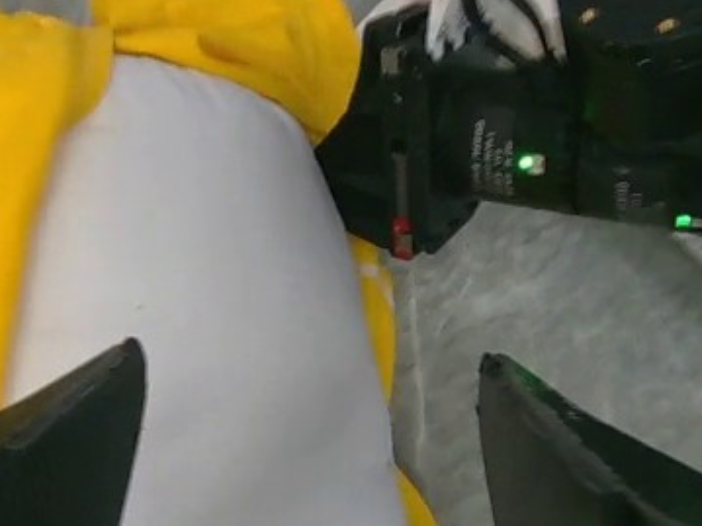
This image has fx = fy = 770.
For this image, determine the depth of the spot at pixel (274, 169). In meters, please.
About 0.289 meters
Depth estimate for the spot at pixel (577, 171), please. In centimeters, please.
About 28.5 centimeters
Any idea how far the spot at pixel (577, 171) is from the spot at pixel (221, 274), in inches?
About 5.4 inches
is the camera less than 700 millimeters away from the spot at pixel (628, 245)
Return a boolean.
True
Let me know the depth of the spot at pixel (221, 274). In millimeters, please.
About 256 millimeters
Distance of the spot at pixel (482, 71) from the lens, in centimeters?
About 30.6 centimeters
